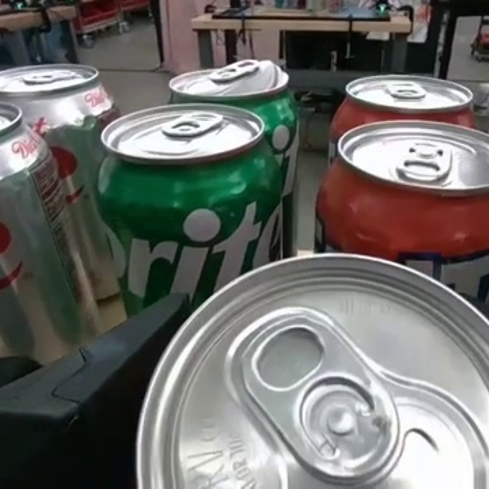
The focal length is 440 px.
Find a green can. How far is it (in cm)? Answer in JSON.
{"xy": [190, 177], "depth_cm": 13.1}
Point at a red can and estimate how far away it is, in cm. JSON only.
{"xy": [420, 197], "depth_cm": 11.6}
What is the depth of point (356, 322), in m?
0.074
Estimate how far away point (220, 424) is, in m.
0.063
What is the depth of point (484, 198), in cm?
11.7
